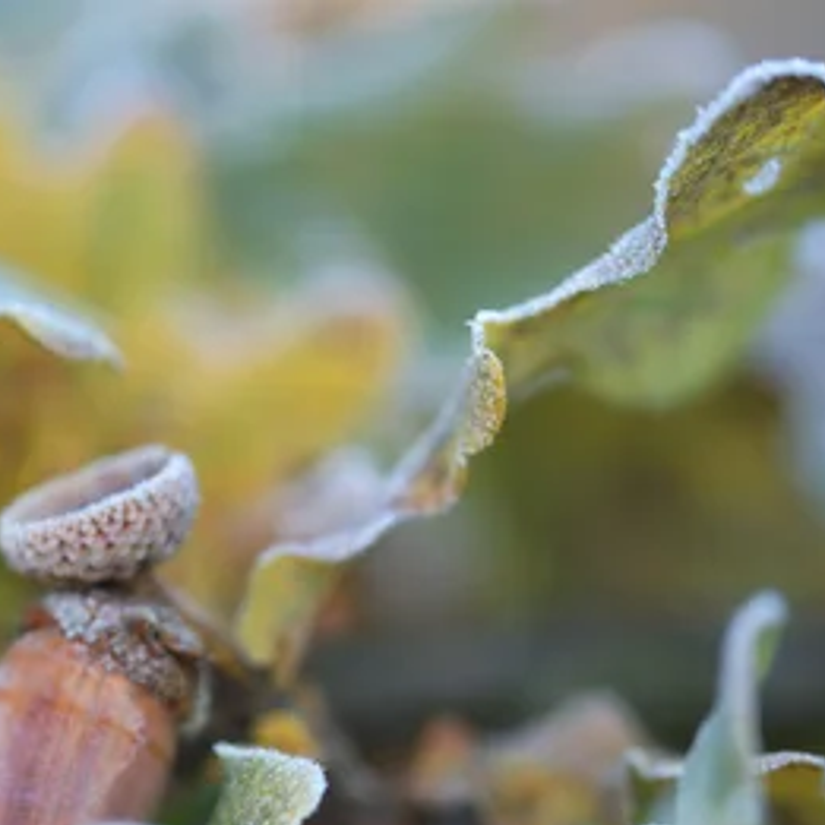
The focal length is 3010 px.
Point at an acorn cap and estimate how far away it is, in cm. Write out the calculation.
Pixel: (102, 519)
Edges: (1, 554), (194, 485)
Apparent size = sqrt((194 - 1)^2 + (554 - 485)^2) = 205 px
True size: about 1.5 cm
Depth = focal length * true size / apparent size = 3010 * 1.5 / 205 = 22.0 cm
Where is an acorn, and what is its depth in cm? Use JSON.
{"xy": [80, 674], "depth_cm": 21.8}
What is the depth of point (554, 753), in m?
0.245
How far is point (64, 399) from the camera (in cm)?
26.1
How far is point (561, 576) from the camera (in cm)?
32.3
